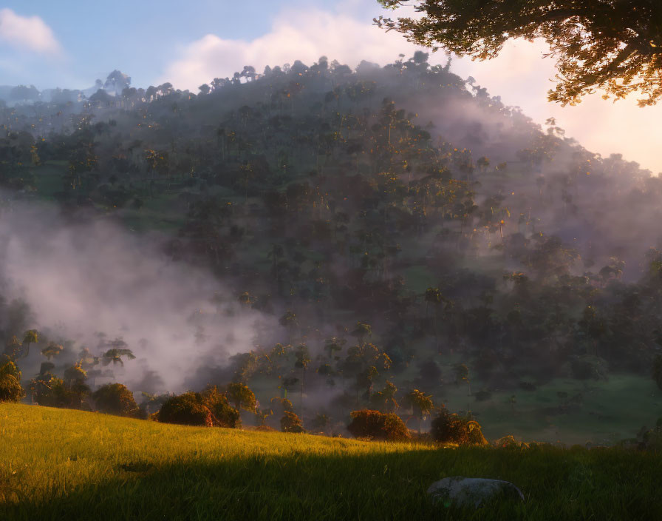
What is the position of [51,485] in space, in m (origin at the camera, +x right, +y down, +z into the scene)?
(-3.23, 2.59, 4.77)

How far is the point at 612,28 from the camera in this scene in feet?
36.9

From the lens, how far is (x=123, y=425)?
15.5 meters

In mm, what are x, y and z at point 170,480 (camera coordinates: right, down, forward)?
(-2082, 2848, 5352)

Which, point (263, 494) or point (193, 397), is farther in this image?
point (193, 397)

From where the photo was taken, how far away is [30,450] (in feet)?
25.7

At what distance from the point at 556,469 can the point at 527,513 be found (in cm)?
352

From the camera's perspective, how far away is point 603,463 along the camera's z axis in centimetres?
761

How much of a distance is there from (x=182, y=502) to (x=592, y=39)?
1551 cm

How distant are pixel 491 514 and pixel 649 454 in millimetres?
7350

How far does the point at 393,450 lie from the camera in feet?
31.5

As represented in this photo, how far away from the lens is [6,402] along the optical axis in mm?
25453

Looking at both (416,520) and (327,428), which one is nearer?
(416,520)

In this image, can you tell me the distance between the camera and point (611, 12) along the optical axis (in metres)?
10.9

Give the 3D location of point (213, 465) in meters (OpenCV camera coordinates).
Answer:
(-1.79, 3.10, 6.27)

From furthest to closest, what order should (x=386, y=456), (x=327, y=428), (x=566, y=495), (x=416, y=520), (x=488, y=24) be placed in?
(x=327, y=428)
(x=488, y=24)
(x=386, y=456)
(x=566, y=495)
(x=416, y=520)

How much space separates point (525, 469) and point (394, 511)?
13.3 feet

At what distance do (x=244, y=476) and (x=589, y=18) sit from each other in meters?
14.0

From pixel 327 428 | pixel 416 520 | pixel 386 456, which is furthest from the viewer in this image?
pixel 327 428

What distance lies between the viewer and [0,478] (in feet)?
17.1

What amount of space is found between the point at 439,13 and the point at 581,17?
3.95 metres

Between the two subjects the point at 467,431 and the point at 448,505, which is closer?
the point at 448,505

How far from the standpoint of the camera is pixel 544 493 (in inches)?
213
